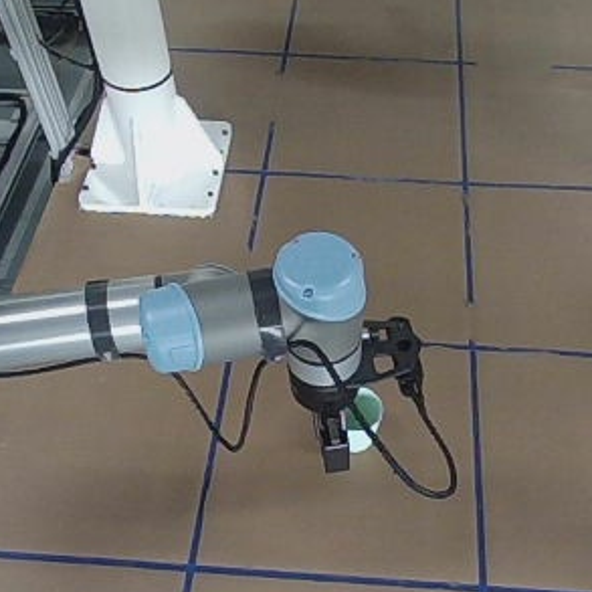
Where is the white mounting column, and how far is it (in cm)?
(146, 150), 135.9 cm
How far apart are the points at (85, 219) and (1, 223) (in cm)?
126.6
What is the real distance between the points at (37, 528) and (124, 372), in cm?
27.7
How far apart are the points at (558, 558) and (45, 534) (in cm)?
71.8
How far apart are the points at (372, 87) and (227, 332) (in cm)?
118.2
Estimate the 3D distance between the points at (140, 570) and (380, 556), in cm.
33.0
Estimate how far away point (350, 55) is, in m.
1.714
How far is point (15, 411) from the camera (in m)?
1.164
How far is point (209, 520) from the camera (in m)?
1.061
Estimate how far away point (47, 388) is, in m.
1.189
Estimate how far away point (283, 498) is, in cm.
108.1
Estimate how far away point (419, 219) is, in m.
1.405
